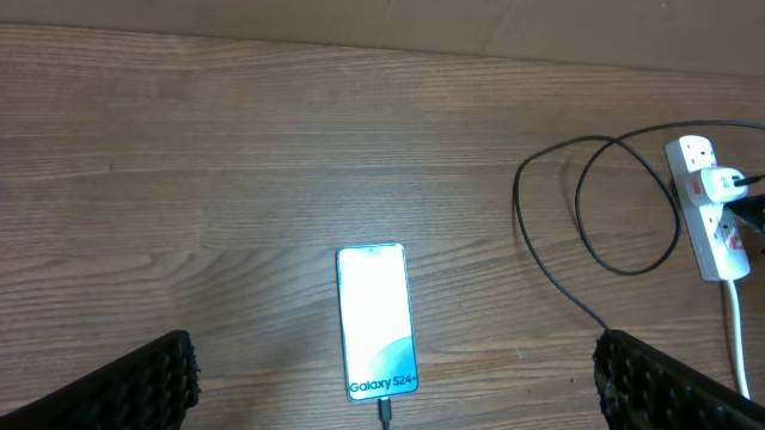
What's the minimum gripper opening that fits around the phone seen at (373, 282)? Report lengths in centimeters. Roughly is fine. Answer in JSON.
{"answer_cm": 8}
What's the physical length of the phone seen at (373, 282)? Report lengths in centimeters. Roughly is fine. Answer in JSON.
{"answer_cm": 16}
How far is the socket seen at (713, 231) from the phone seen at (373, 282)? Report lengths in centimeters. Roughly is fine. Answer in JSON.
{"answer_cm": 48}
